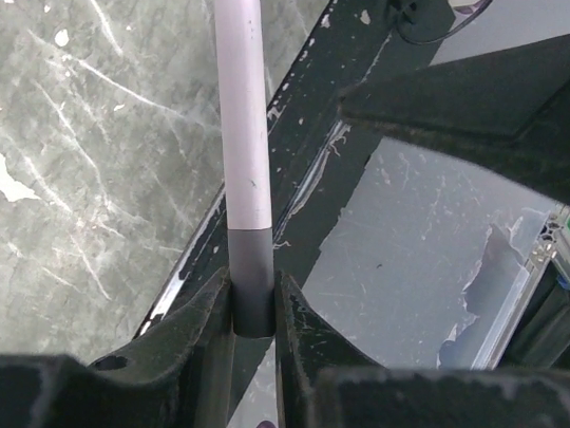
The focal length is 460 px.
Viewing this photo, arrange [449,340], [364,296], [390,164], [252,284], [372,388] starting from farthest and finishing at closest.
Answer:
[449,340], [364,296], [390,164], [252,284], [372,388]

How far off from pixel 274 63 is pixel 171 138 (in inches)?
3.75

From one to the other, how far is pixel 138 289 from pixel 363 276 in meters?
0.223

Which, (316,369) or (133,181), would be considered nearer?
(316,369)

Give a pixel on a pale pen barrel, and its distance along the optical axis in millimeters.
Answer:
[244,126], 121 millimeters

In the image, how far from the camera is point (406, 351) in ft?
1.730

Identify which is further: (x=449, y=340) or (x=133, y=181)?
(x=449, y=340)

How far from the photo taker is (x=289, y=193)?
36.5cm

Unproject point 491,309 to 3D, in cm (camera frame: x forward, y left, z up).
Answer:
(63.0, -28.5, -13.1)

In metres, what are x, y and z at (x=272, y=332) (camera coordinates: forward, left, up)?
(0.132, 0.004, -0.034)

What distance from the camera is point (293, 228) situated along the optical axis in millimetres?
373

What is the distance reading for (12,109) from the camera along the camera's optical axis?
0.240 m

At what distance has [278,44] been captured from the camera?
1.078ft

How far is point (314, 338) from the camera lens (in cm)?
8.8

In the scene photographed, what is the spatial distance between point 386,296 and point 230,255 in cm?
37.7

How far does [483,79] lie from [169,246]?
247mm

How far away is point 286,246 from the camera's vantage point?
0.372 meters

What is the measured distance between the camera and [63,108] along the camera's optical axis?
25.5cm
